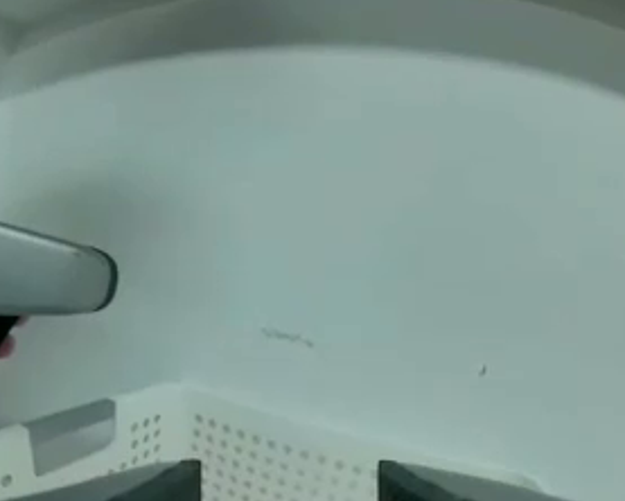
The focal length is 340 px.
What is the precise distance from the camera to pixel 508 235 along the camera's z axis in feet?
0.88

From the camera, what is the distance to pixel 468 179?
0.28 metres

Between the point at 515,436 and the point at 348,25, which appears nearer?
the point at 515,436

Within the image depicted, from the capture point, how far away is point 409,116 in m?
0.30

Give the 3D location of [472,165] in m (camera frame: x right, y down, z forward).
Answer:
(0.138, -0.075, 0.283)

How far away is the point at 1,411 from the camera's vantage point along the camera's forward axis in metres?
0.34

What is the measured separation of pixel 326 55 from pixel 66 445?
402mm

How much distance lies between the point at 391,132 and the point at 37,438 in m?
0.36

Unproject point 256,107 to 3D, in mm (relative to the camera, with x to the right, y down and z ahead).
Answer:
(-54, -143, 328)

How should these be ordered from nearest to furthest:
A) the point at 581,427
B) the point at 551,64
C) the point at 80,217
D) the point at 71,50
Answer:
the point at 581,427 < the point at 551,64 < the point at 80,217 < the point at 71,50

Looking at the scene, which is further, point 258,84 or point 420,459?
point 258,84

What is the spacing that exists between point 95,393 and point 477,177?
1.460 feet

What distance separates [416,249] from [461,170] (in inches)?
3.15

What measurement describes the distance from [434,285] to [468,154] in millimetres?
118

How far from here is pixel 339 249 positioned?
0.959ft

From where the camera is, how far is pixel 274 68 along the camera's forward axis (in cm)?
33.1

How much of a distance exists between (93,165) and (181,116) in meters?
0.13

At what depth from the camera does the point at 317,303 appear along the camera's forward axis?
0.29 m

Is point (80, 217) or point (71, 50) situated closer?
point (80, 217)

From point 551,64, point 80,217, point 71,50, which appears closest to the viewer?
point 551,64

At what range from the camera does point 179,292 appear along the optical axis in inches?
12.35

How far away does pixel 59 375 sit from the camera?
32.9 centimetres

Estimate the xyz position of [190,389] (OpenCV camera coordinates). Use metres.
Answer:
(-0.117, 0.132, 0.296)
